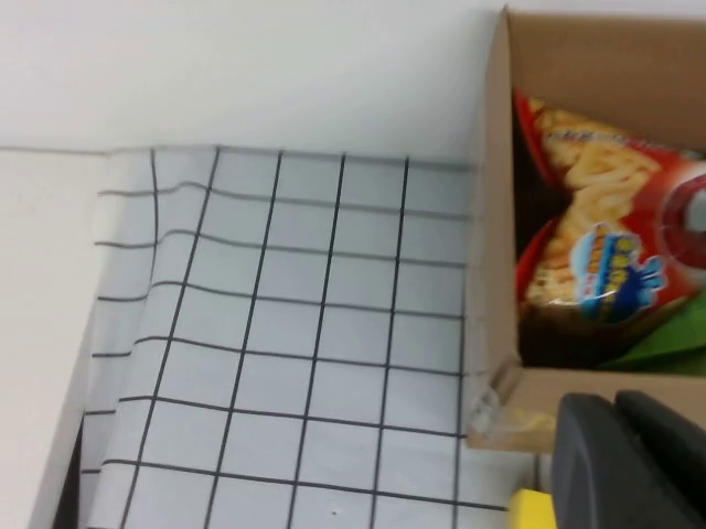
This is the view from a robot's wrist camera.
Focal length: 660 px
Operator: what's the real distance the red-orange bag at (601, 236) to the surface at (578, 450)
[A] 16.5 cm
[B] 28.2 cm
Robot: [B] 28.2 cm
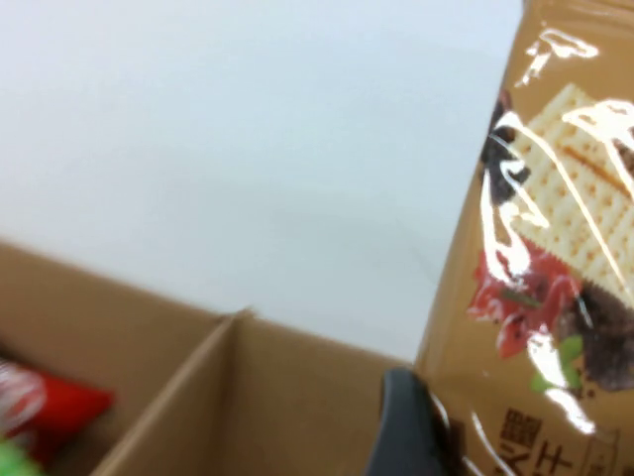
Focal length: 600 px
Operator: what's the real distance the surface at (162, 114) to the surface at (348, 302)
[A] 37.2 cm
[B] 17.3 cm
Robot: [B] 17.3 cm
